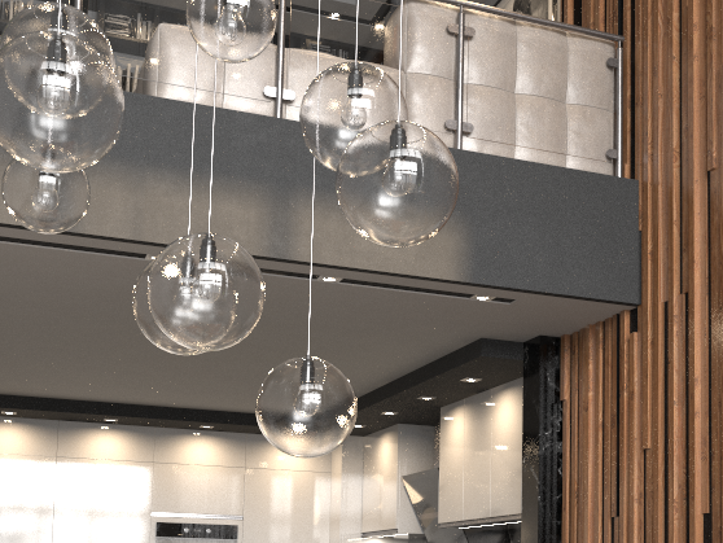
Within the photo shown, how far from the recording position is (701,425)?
4684mm

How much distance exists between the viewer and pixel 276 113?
5039mm

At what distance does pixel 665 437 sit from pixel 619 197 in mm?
1170

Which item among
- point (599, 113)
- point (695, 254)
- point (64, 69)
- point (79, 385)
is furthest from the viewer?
point (79, 385)

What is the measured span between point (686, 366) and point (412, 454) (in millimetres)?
3929

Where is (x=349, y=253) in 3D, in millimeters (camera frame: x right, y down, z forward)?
(-50, -71, 4901)

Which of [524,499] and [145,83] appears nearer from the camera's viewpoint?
[145,83]

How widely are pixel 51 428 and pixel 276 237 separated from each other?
479 centimetres

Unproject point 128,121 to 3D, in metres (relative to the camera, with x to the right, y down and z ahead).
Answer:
(-0.92, -0.58, 4.75)

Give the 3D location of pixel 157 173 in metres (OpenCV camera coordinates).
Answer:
(-0.81, -0.38, 4.73)

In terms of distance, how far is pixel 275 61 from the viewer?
16.8 feet

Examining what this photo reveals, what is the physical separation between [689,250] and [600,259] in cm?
48

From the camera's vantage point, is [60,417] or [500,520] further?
[60,417]

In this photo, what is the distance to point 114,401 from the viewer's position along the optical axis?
28.2ft

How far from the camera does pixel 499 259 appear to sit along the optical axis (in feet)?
16.8

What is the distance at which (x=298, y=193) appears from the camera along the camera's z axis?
4.90m

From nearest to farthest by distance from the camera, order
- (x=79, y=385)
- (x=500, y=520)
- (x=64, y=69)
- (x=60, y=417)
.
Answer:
(x=64, y=69) < (x=500, y=520) < (x=79, y=385) < (x=60, y=417)

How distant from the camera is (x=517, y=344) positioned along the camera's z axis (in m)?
6.15

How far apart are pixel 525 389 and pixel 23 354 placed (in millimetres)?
3037

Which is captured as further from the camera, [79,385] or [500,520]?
[79,385]

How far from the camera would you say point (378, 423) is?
28.2 feet

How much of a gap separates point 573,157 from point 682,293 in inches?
35.6

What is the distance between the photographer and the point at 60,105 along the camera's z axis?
1.99 m
